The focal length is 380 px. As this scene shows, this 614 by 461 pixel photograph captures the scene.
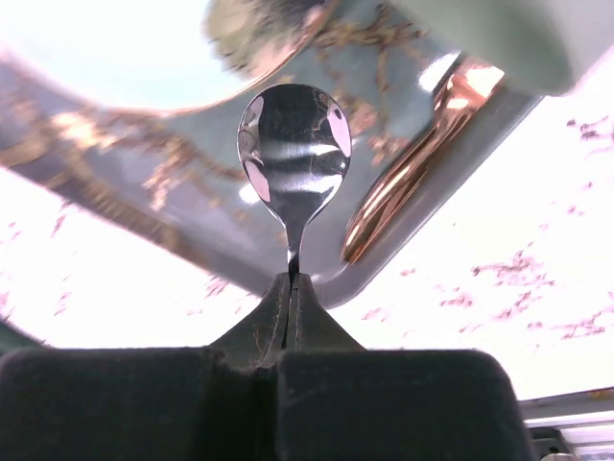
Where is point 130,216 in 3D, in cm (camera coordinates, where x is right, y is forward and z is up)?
(-11.5, 24.1, 1.0)

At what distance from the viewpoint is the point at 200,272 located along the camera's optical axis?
0.273 m

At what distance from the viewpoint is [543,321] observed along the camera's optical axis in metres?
0.233

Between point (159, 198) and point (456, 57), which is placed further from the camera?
point (159, 198)

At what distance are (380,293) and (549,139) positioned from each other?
130 mm

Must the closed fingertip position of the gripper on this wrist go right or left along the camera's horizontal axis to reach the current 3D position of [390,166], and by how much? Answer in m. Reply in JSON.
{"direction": "right", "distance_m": 0.047}

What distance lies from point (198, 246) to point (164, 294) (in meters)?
0.078

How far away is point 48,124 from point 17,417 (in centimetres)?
24.4

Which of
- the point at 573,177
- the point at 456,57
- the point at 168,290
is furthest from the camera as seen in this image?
the point at 168,290

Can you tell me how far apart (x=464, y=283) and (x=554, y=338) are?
0.244ft

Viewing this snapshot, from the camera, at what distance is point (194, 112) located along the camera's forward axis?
0.192 m

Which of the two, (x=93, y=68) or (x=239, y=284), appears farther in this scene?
(x=239, y=284)

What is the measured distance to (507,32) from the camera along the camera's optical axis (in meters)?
0.143

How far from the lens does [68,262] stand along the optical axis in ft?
0.983

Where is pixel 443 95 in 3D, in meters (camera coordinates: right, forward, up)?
(0.058, 0.163, 0.060)

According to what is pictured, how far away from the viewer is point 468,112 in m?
0.166

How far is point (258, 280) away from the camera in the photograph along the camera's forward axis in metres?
0.249

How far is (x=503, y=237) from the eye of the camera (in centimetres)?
20.3

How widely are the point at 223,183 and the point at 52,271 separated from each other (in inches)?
7.80

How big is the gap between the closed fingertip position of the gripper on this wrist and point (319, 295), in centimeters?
10.1

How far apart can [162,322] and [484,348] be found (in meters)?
0.256

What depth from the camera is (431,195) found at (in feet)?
0.620

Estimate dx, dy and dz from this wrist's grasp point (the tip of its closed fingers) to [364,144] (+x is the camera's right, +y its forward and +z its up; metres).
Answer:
(0.033, 0.034, 0.062)

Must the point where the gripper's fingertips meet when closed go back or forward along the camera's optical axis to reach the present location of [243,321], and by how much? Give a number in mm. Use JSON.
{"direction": "back", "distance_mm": 52}

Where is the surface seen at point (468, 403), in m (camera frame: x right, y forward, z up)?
(0.013, 0.031, -0.014)

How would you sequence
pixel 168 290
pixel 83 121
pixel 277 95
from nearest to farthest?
pixel 277 95 < pixel 83 121 < pixel 168 290
